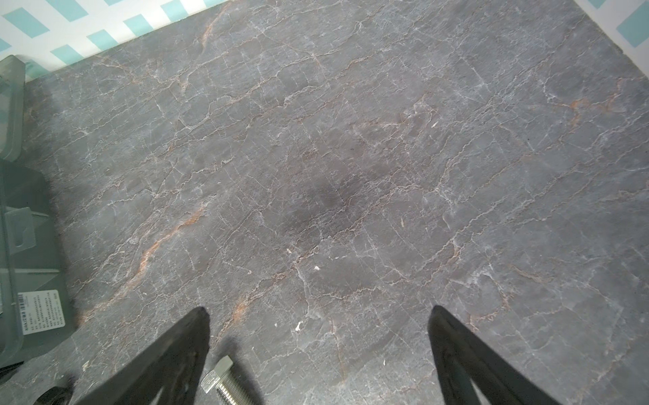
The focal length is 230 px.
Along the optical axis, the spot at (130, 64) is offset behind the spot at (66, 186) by 1.7 inches.
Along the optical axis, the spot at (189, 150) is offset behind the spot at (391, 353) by 3.1 inches.
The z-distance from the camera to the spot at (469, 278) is 7.3 inches.
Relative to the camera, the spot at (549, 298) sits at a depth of 6.9 inches.
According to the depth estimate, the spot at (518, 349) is 6.7 inches from the camera.
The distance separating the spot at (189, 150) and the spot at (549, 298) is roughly 14.1 inches.
